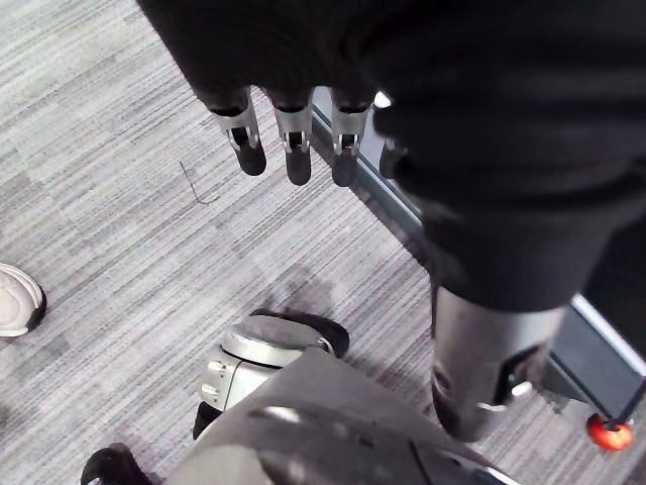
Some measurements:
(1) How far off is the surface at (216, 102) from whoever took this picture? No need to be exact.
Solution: ~0.11 meters.
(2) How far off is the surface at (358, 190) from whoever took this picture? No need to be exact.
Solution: ~0.62 meters.
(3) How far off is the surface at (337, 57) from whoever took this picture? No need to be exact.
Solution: ~0.07 meters.
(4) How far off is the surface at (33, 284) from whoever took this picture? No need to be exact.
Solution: ~0.54 meters.
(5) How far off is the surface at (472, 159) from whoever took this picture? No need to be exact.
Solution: ~0.06 meters.
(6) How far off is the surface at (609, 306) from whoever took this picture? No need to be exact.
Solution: ~0.44 meters.
